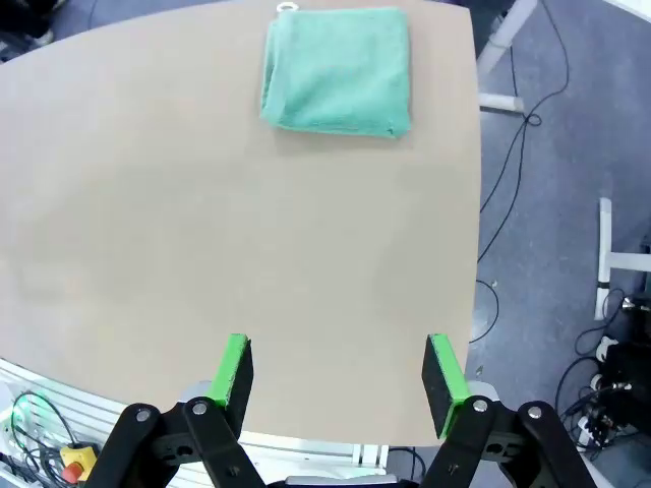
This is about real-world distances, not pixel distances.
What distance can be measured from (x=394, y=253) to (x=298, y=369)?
0.182m

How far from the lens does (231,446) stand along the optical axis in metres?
0.083

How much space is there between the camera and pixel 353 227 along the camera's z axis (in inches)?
16.86

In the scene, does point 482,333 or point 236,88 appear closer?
point 236,88

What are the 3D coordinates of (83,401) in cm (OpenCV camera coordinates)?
(-51.6, 31.6, 61.7)

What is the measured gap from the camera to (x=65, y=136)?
461 millimetres

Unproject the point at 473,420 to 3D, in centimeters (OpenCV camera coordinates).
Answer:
(4.0, 4.6, 8.8)

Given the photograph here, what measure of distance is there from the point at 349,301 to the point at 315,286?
0.142ft

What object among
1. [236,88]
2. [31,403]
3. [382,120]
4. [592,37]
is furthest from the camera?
[592,37]

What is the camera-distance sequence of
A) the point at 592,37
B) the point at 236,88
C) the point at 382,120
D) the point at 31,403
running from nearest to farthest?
the point at 382,120, the point at 236,88, the point at 31,403, the point at 592,37

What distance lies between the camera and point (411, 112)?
42.2cm

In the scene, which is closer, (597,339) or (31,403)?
(31,403)

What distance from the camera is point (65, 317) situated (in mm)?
464

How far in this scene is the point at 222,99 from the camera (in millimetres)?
439

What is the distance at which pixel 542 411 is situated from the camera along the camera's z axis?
88 mm

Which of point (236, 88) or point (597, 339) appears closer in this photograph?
point (236, 88)

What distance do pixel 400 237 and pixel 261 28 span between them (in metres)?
0.337

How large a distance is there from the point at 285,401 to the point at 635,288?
1.609m

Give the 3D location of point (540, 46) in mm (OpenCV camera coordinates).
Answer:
(924, -892, 1226)

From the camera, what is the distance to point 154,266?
449 millimetres

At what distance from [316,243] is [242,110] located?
0.641ft

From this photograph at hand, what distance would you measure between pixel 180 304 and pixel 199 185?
0.154 metres

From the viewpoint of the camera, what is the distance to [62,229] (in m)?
0.462
